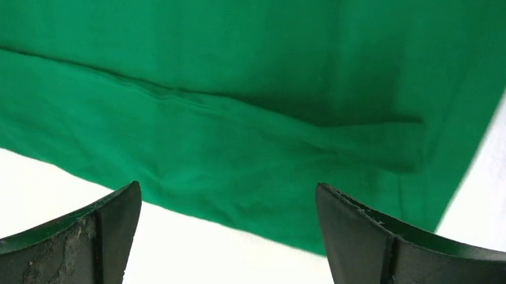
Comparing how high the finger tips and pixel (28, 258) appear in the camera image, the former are higher.
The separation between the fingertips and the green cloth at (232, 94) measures 7.5 centimeters.
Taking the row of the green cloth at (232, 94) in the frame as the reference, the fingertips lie below it.
